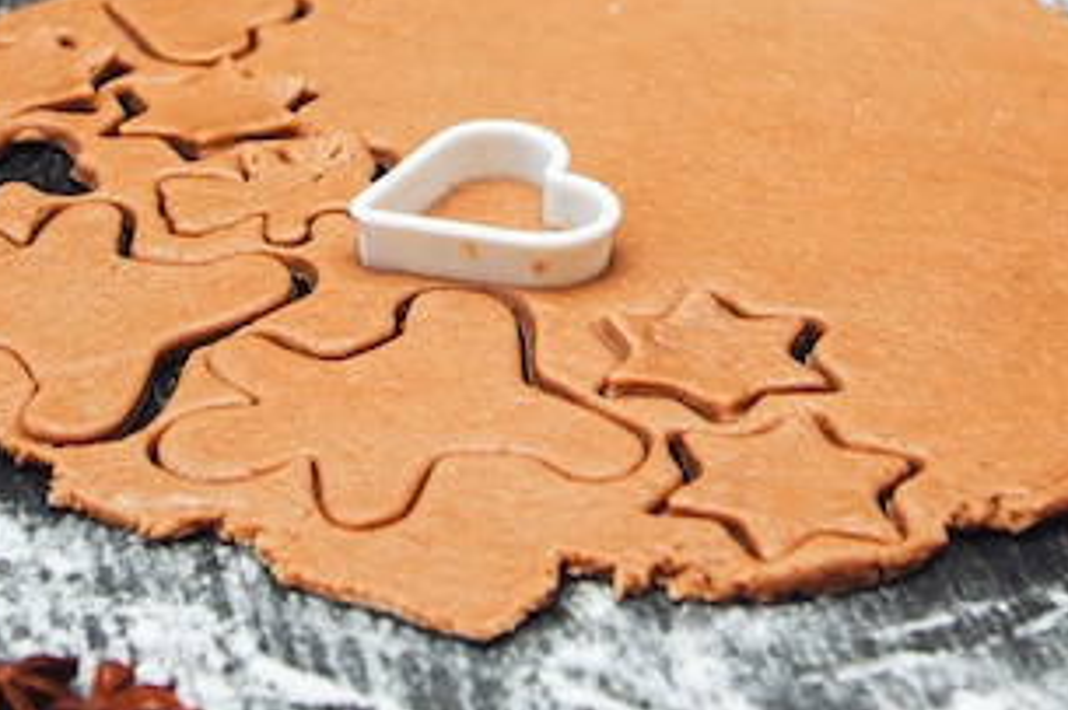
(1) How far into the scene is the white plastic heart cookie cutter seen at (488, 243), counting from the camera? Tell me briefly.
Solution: About 25.6 inches from the camera.
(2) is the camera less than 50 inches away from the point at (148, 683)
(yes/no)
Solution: yes
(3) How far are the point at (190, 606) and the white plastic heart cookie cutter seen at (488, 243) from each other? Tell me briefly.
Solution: Best guess: 4.0 inches.
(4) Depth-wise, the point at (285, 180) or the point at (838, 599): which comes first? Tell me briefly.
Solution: Closer: the point at (838, 599)
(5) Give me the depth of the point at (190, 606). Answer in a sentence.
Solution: That's 23.2 inches.
